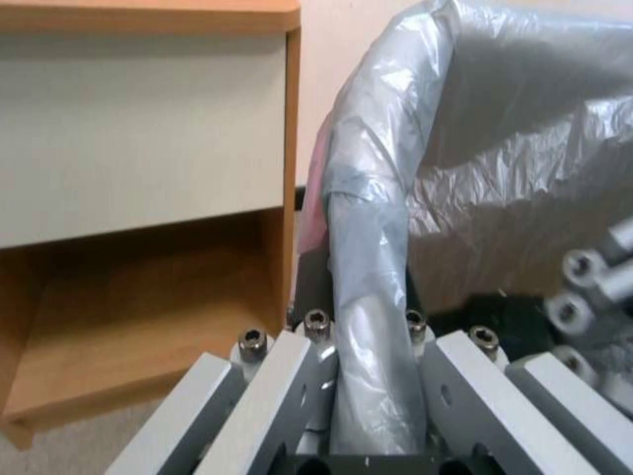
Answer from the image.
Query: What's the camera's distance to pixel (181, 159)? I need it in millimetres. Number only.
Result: 305
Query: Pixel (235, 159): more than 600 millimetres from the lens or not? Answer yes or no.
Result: no
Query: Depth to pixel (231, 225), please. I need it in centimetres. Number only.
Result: 66.1
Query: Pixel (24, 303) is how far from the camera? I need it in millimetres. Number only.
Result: 471
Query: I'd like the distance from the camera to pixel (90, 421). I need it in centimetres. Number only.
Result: 47.9
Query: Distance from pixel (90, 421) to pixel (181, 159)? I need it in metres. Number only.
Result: 0.381
